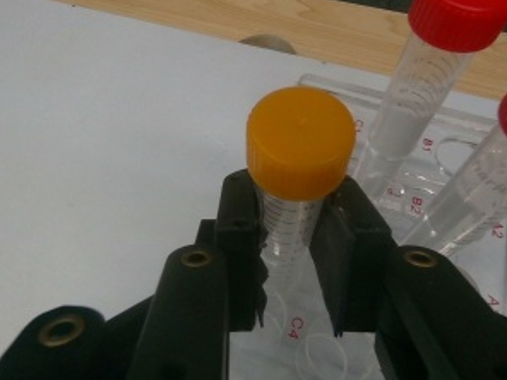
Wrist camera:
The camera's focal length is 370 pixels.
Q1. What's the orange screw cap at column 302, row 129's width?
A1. It's about 1.6 cm across.

